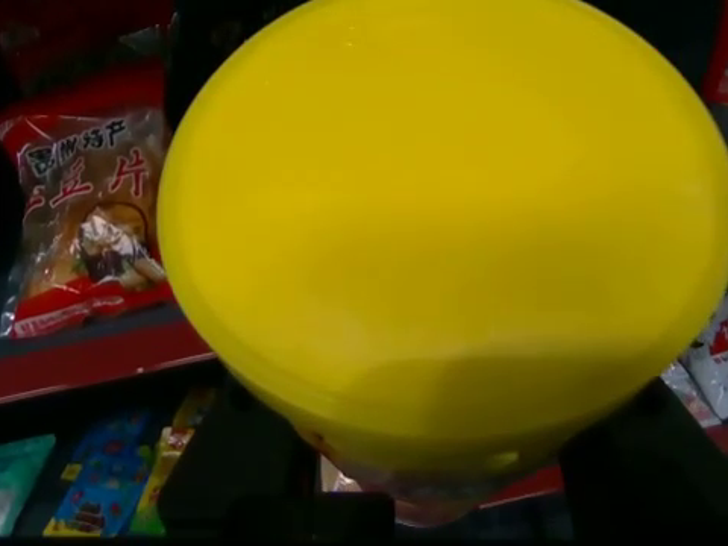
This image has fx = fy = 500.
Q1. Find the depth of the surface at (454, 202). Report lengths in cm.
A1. 6.4 centimeters

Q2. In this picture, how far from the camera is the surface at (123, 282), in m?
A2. 0.453 meters

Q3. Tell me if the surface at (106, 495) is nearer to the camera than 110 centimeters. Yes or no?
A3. Yes

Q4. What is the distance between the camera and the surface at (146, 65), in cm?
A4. 53.8 centimeters

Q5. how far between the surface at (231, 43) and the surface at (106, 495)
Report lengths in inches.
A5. 29.0 inches

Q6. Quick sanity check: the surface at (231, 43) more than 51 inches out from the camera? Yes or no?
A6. No

